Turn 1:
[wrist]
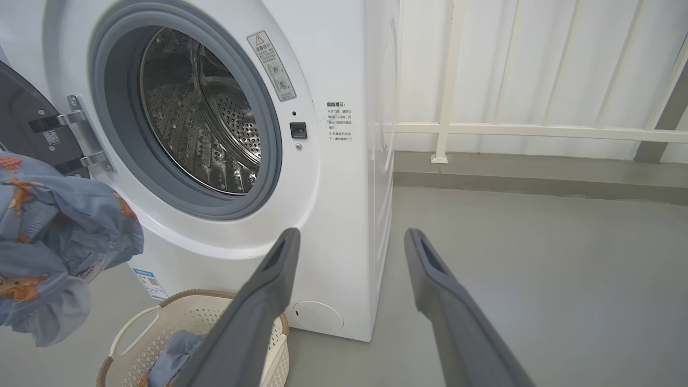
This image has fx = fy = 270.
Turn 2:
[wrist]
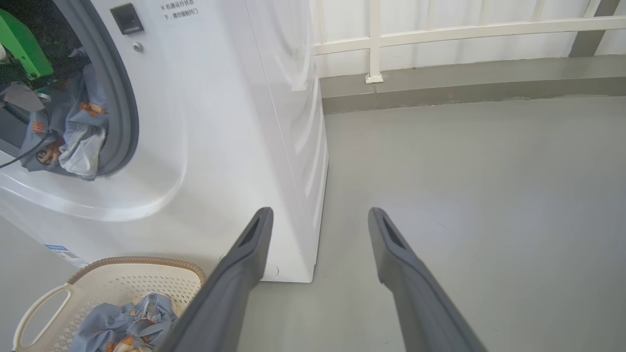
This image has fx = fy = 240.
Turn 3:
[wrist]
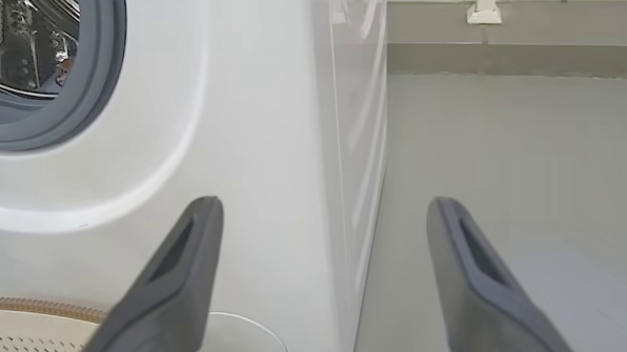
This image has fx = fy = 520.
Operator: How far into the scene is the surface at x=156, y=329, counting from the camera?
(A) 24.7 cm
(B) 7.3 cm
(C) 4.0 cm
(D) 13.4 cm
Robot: B
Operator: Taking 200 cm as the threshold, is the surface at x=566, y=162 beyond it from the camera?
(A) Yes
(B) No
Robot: B
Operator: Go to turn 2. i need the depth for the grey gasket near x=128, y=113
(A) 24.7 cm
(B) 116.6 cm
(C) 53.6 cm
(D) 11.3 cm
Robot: A
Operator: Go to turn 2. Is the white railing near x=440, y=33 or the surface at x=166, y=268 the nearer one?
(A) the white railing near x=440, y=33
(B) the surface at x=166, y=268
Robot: B
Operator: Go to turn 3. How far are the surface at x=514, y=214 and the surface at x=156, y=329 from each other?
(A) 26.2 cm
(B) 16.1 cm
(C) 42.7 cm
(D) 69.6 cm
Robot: D
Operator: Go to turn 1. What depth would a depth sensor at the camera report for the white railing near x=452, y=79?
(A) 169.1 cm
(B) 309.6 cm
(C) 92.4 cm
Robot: C
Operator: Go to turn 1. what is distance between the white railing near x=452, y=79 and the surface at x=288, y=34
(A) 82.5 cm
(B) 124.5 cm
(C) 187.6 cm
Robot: A
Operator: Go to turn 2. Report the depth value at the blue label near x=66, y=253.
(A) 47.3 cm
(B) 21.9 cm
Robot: A
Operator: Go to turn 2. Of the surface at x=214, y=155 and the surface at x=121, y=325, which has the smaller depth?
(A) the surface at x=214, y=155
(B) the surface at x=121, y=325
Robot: A
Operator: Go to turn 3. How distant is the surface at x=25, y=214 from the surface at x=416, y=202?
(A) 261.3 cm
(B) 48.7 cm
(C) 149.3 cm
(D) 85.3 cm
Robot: B
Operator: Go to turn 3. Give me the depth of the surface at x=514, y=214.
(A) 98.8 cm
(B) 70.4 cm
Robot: B
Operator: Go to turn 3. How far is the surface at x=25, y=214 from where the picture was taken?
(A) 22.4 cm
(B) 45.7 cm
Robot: B
